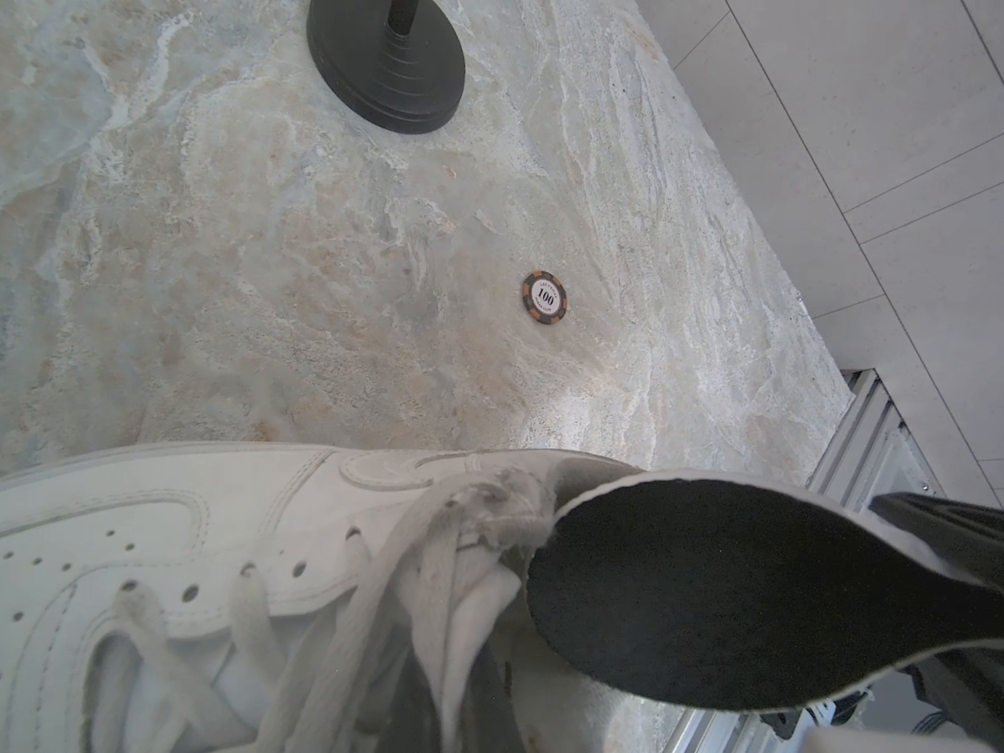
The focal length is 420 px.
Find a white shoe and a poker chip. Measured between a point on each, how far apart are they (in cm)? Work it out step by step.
White shoe: pixel (53, 587), depth ≈ 10.9 cm
Poker chip: pixel (543, 291), depth ≈ 32.2 cm
Offset in the image plane ≈ 21.2 cm
Depth offset = 32.2 - 10.9 = 21.3 cm
Straight-line distance = sqrt(offset in the image plane^2 + depth offset^2) = sqrt(21.2^2 + 21.3^2) = 30.1 cm
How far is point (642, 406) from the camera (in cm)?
34.3
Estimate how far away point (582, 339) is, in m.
0.329
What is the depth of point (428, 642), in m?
0.078
